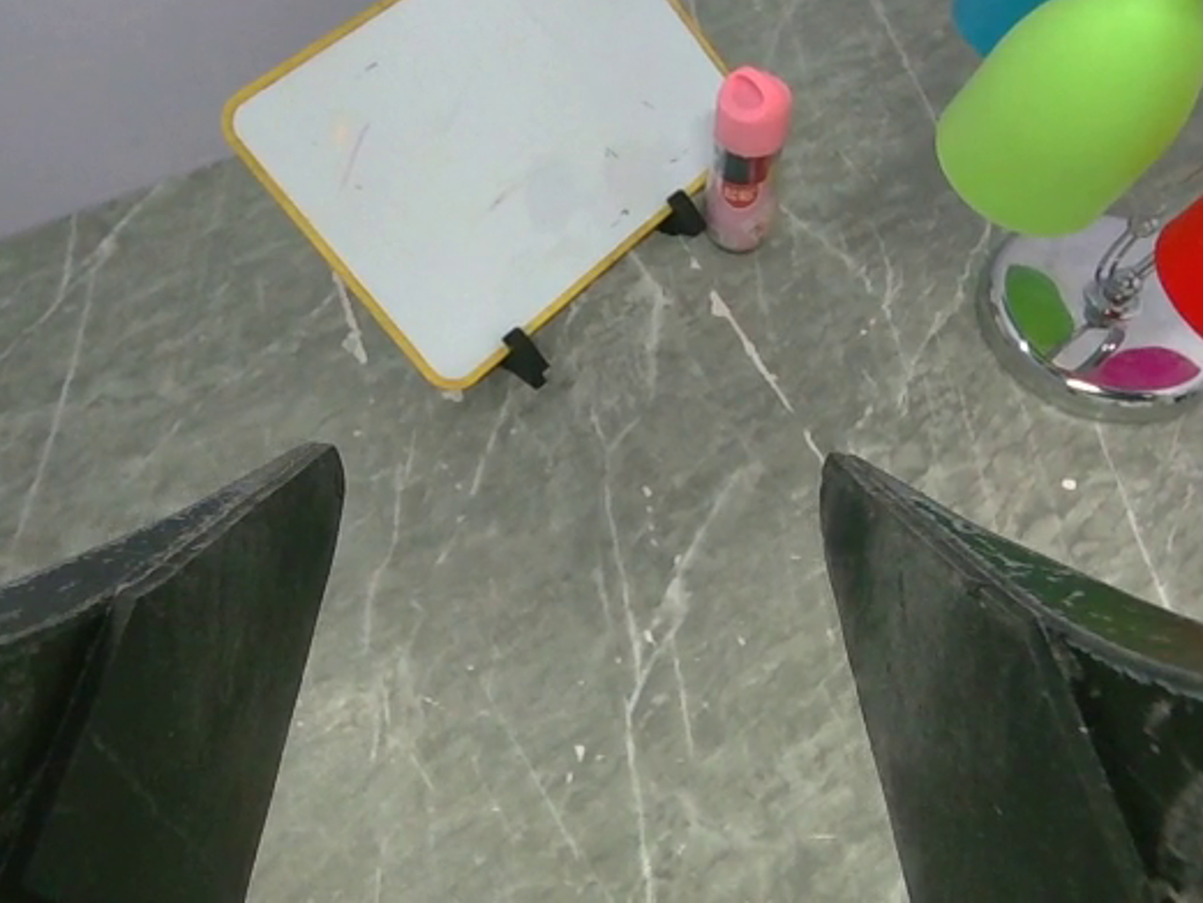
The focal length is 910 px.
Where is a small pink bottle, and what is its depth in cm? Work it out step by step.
Position in the image: (756, 100)
Opposite edges: (717, 156), (777, 163)
Apparent span = sqrt((777 - 717)**2 + (163 - 156)**2) = 60 px
True span ~ 3.5 cm
Distance = focal length * true span / apparent span = 910 * 3.5 / 60 = 53.1 cm
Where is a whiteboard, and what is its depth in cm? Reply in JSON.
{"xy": [488, 135], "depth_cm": 56.0}
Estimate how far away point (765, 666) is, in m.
0.468
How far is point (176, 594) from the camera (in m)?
0.092
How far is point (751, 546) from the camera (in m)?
0.502
